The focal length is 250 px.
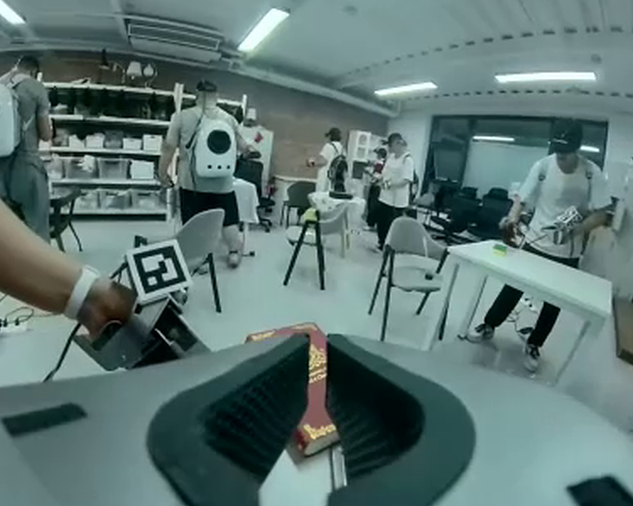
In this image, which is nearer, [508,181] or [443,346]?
[443,346]

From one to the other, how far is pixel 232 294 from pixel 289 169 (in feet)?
10.726

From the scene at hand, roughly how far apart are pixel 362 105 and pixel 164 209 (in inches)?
165.78

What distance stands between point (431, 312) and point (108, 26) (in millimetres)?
5294

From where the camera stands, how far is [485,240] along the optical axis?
3620mm

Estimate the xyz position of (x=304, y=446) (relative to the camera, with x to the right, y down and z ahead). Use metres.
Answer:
(-0.018, 0.300, 0.354)

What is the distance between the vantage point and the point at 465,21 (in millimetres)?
1795

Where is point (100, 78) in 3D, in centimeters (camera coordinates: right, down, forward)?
(-294.6, -222.3, 227.2)

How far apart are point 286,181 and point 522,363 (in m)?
4.002

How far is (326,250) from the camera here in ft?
10.702

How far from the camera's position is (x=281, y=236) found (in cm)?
355.6

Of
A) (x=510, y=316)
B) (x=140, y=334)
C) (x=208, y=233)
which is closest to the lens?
(x=140, y=334)

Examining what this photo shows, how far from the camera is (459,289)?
258.6cm

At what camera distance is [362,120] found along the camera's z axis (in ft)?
16.488

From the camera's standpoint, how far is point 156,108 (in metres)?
2.881

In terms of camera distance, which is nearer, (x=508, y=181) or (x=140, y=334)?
(x=140, y=334)

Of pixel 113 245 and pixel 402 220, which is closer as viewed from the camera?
pixel 402 220

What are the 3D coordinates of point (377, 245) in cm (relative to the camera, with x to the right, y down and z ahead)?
(90.4, -10.3, 373.0)

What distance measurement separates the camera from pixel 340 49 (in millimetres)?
3078

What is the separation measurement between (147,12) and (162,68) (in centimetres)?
100.8

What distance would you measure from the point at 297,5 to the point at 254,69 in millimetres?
1812

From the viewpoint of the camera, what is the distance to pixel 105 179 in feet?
9.189

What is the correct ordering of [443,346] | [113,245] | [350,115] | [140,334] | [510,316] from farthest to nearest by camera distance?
[350,115] → [113,245] → [510,316] → [443,346] → [140,334]
